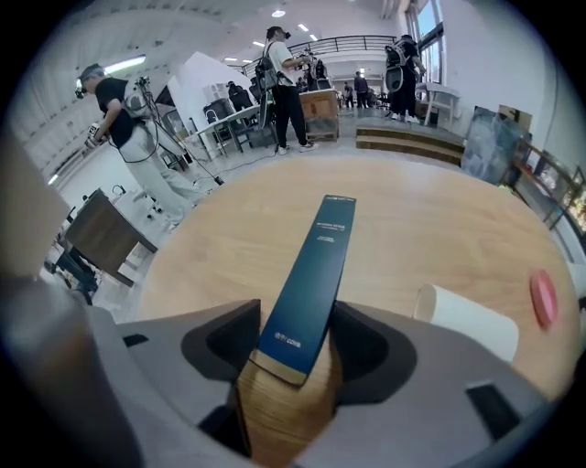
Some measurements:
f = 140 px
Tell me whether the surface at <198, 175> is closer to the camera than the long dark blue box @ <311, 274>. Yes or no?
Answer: no
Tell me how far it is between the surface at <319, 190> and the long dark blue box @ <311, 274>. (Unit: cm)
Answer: 15.4 centimeters
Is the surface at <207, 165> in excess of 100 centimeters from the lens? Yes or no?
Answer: yes
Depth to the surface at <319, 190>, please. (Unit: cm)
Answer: 21.7 centimeters
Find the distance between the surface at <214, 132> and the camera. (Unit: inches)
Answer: 95.7 inches
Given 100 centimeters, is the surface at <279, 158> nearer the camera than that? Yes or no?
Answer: no
